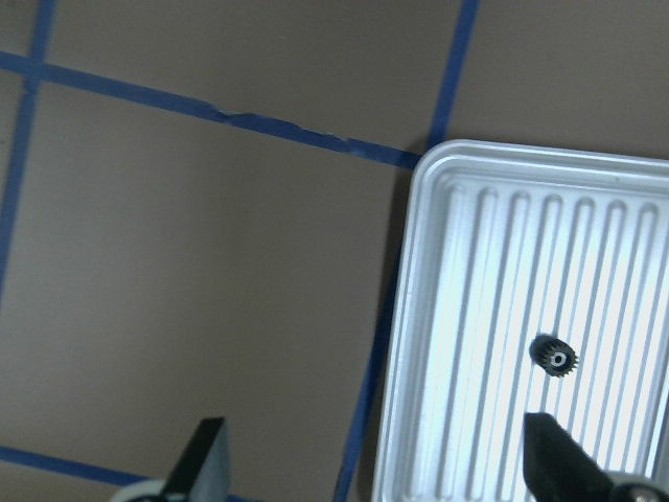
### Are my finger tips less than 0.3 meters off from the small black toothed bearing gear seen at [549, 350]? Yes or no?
yes

